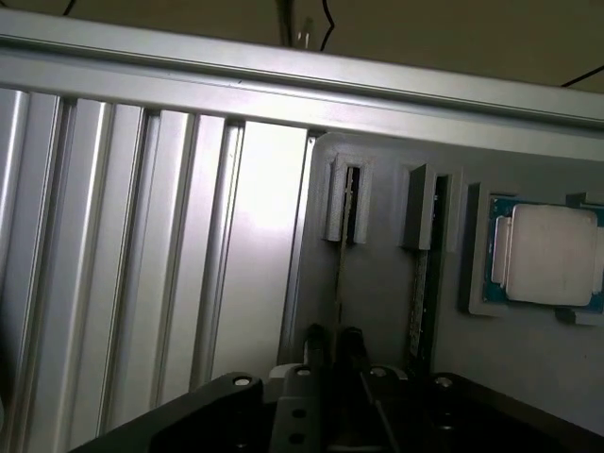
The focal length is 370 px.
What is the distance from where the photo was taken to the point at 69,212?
0.174 metres

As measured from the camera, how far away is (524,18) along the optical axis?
3.518 feet

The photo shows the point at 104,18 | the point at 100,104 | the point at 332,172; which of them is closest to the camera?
the point at 332,172

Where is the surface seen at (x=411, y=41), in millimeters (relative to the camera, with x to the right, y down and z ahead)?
(317, -542, 1057)

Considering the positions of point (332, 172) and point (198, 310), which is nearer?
point (332, 172)

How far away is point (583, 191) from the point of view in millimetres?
170

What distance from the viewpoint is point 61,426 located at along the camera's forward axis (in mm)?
172

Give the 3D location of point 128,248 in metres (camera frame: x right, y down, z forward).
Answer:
(-0.082, 0.008, 0.176)

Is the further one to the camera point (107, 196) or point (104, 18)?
point (104, 18)

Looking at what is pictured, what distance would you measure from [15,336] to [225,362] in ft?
0.322

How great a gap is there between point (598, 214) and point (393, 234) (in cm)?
8.8

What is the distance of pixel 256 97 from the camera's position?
17.6 centimetres

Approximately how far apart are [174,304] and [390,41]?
1097mm

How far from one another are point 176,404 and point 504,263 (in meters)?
0.137

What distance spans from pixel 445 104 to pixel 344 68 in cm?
5.2

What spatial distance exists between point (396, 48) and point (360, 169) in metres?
1.067

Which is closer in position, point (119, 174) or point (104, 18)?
point (119, 174)

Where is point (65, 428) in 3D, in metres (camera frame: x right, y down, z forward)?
(-0.111, 0.093, 0.172)

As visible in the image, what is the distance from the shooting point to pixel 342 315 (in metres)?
0.166

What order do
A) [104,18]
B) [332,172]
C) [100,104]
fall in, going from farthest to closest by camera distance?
[104,18]
[100,104]
[332,172]

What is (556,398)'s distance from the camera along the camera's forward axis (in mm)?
168

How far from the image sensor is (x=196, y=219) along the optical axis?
17.6 centimetres

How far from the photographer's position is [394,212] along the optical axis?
0.167 m
